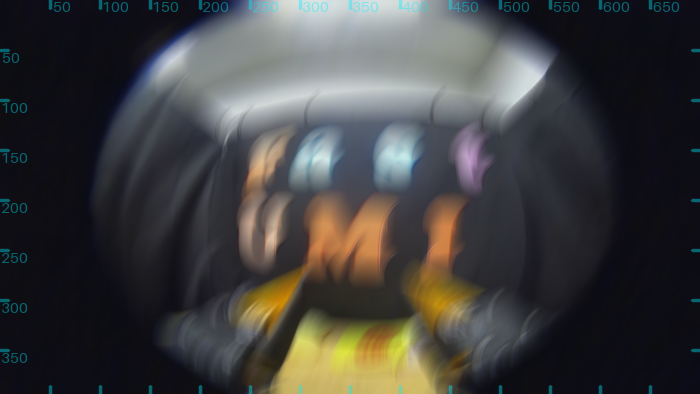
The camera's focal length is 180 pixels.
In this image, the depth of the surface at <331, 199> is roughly 834 millimetres.
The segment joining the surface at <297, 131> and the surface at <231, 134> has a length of 740 millimetres.
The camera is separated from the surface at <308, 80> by 1268 millimetres.
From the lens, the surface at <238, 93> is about 1363 millimetres away.
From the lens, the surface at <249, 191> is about 945 millimetres away.
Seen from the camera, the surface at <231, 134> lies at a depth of 1169 millimetres.
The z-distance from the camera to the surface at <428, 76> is 1185 millimetres.
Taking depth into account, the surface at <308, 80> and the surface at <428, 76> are 1157 millimetres apart.
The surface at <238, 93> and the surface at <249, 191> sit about 1631 millimetres from each other.
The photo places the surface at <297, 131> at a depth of 1018 millimetres.
